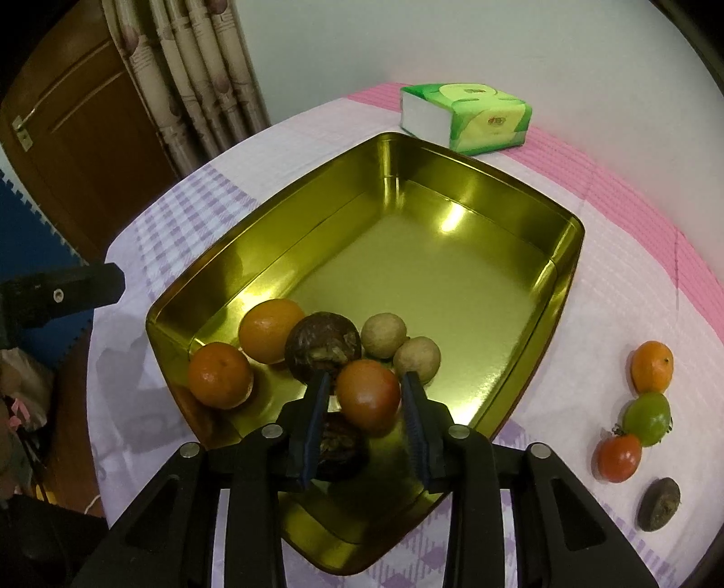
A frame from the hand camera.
If you trim the photo inward from its left edge, which gets cut off first, the green tissue pack or the dark brown fruit seen at 325,342? Return JSON.
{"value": "the dark brown fruit"}

If things can only be pushed leftward in the camera's view, which of the dark brown fruit seen at 325,342 or the green tissue pack should be pushed to widen the gap between them? Return JSON.
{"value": "the dark brown fruit"}

If y increases upward from the bottom of the image, is the y of the dark brown fruit seen at 325,342 minus the y of the green tissue pack positive or negative? Return JSON.
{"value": "negative"}

Would a student be correct in claiming the camera is closer to the dark brown fruit seen at 325,342 than to the green tissue pack? Return JSON.
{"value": "yes"}

